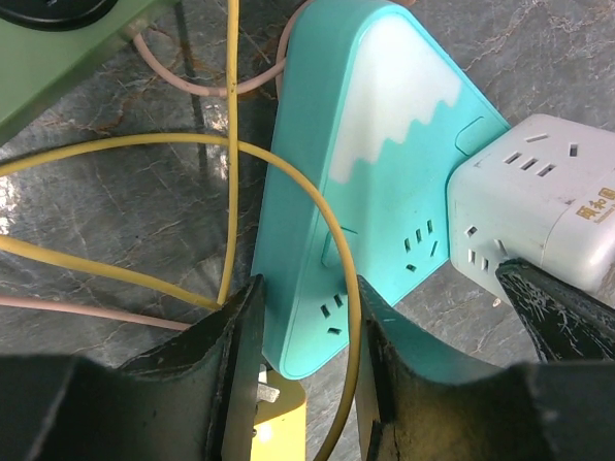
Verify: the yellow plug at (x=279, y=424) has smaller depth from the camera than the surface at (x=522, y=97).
Yes
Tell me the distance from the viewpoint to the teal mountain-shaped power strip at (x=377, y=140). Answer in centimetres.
12.4 cm
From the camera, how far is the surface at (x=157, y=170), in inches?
5.5 in
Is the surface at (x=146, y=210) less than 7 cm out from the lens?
No
